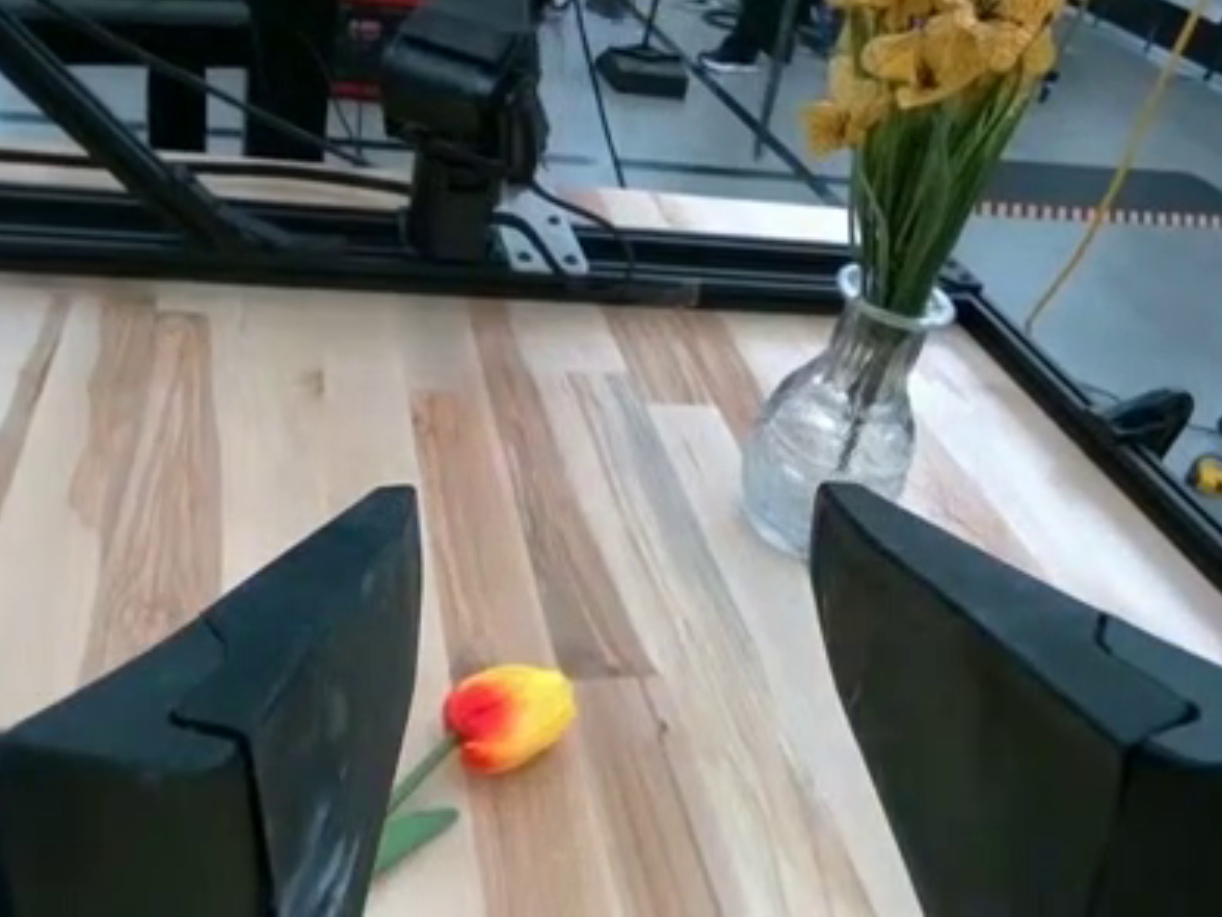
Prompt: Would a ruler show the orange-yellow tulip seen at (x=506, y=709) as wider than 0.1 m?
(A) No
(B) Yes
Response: A

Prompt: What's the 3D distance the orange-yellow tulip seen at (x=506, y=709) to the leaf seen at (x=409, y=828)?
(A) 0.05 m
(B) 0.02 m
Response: A

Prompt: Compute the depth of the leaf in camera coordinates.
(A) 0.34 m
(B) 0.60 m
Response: A

